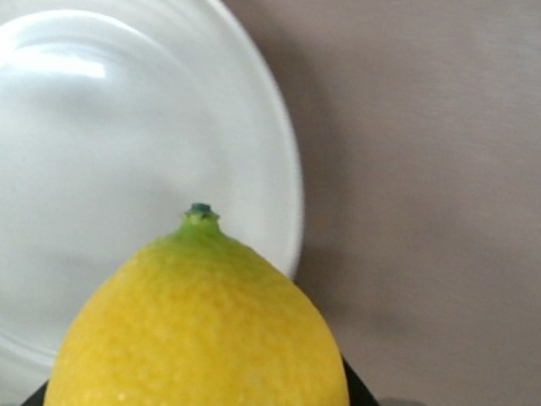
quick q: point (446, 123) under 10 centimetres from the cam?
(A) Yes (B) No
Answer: B
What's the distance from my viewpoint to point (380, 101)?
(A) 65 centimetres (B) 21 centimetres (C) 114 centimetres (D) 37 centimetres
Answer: B
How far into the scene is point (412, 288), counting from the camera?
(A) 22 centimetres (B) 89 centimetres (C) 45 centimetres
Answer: A
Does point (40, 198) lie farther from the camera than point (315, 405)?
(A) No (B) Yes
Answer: B
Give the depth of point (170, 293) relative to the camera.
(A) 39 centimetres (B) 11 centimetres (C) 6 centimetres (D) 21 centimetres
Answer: B
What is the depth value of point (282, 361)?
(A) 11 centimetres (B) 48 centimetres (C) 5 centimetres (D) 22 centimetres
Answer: A
